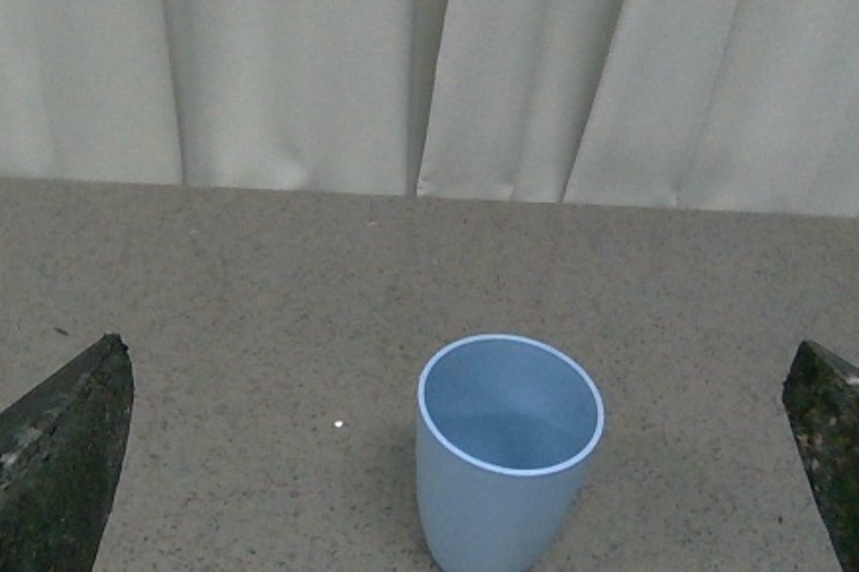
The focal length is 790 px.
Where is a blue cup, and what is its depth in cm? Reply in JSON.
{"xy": [510, 425], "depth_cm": 38.8}
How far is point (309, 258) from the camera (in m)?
0.58
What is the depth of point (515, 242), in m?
0.62
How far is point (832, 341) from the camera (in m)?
0.54
